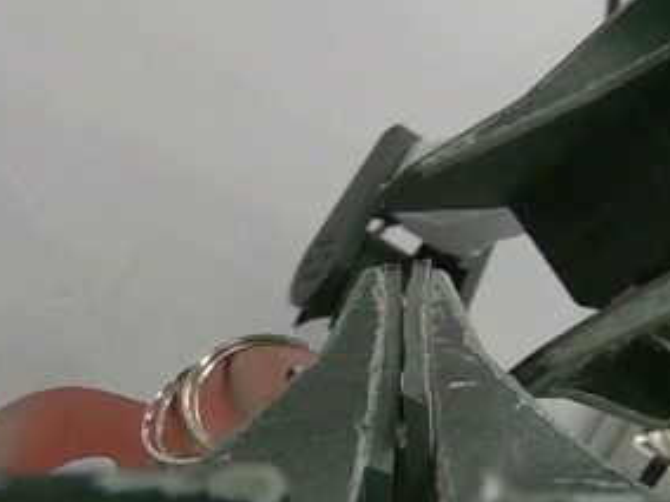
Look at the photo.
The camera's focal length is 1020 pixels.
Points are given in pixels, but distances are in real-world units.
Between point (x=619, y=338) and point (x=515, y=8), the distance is 0.62 m.
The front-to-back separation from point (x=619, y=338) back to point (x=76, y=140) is 0.57 m.
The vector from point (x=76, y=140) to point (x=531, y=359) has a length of 0.63 m.
